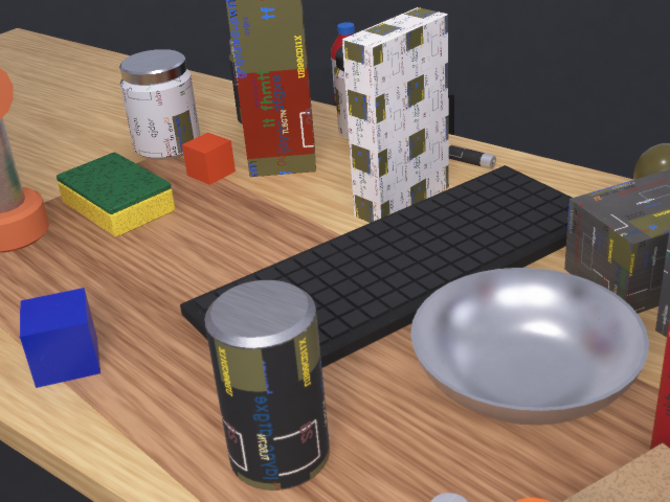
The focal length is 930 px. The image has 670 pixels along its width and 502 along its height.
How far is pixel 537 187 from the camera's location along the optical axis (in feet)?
2.833

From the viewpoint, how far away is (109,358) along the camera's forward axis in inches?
28.32

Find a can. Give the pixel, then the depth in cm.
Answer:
[269, 383], 54.0 cm

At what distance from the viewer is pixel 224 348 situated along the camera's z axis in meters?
0.533

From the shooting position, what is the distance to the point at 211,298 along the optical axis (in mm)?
748

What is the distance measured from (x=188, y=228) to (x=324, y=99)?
3.064 ft

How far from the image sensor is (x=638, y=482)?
1.736 ft

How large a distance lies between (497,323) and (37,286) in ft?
1.308

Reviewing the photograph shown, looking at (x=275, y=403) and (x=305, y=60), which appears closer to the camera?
(x=275, y=403)

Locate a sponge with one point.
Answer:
(116,194)

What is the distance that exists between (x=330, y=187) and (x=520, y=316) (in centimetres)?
29.0

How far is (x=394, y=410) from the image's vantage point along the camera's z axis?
64.7 centimetres

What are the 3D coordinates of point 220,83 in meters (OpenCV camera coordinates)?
(-0.146, -0.214, 1.187)

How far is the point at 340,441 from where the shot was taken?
624 mm

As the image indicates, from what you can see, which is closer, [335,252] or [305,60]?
[335,252]

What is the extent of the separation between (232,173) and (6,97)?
0.811 feet

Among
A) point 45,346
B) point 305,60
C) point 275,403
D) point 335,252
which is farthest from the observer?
point 305,60

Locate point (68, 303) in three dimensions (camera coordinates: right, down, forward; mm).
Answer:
(-200, 40, 701)

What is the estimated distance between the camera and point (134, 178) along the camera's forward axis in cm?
90.7

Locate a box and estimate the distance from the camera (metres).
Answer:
[398,112], 0.817 metres
